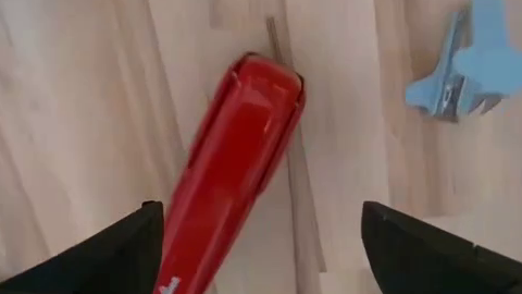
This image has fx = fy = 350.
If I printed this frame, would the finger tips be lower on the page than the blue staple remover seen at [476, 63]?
yes
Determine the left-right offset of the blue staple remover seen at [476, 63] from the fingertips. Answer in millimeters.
111 to the right
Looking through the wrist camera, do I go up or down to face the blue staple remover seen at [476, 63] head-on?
up
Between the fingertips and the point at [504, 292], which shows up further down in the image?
the point at [504, 292]
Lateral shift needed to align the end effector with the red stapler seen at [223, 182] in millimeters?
15 to the left
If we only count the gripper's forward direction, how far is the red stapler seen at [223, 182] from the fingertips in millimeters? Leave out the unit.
54
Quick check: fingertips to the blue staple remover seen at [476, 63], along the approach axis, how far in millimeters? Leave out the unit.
85
